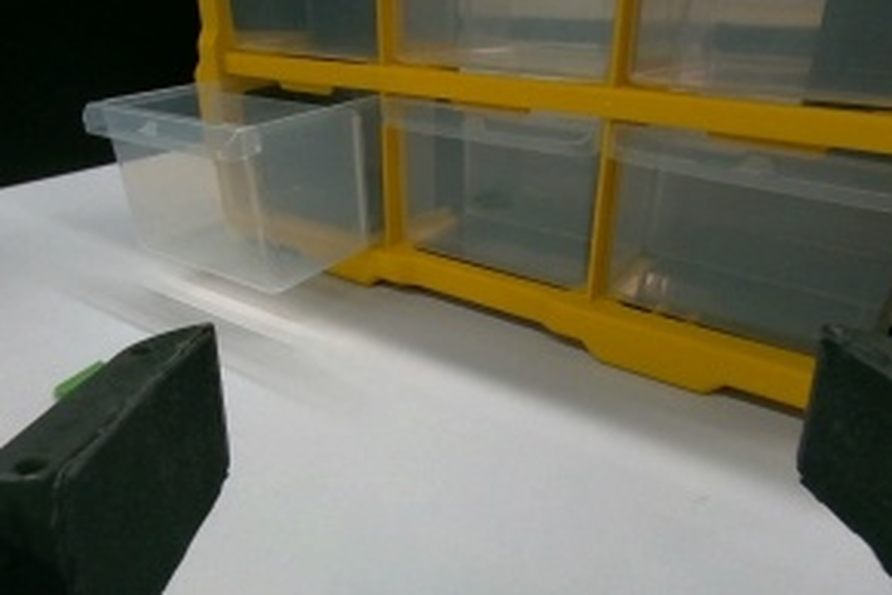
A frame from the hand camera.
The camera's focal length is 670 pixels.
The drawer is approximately 0.134 m in width.
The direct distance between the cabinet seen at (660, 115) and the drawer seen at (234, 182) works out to 0.182 m.
